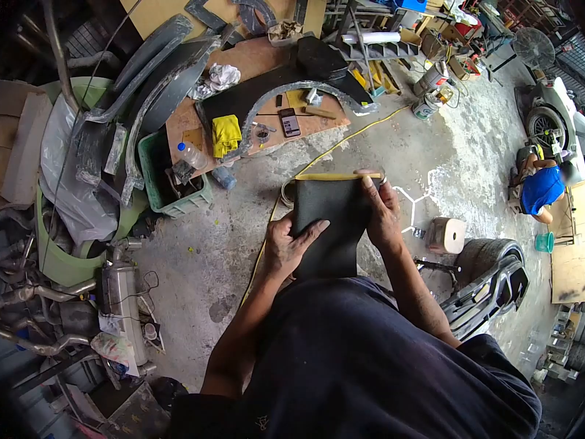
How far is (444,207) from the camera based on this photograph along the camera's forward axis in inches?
59.62

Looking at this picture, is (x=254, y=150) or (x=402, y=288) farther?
(x=254, y=150)

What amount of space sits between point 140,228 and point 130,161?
71.6 centimetres

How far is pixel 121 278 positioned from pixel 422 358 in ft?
5.30

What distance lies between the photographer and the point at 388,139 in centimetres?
153.8

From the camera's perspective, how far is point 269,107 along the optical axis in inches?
41.41

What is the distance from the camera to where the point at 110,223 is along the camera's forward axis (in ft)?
3.53

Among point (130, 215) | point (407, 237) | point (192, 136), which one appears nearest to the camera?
point (192, 136)

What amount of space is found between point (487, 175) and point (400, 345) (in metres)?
2.37

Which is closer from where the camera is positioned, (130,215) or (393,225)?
(393,225)

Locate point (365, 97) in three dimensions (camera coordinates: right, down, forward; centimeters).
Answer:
(38.8, -66.4, 104.2)

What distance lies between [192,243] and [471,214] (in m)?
2.27

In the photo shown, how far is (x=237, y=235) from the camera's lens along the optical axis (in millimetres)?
1442

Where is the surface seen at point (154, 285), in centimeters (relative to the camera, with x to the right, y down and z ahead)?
(-105.6, 49.4, 141.8)

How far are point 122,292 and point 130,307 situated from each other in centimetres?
12.7

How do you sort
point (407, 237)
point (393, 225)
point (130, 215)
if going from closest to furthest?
1. point (393, 225)
2. point (130, 215)
3. point (407, 237)

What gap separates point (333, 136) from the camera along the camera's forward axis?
4.989 ft

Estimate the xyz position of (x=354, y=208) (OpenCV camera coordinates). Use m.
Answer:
(0.103, -0.018, 0.362)

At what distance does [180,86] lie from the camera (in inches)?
36.74

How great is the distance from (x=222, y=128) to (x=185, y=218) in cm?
73.9

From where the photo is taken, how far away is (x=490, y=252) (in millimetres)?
1159

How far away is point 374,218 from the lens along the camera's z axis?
34.2cm

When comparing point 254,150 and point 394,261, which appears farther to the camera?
point 254,150
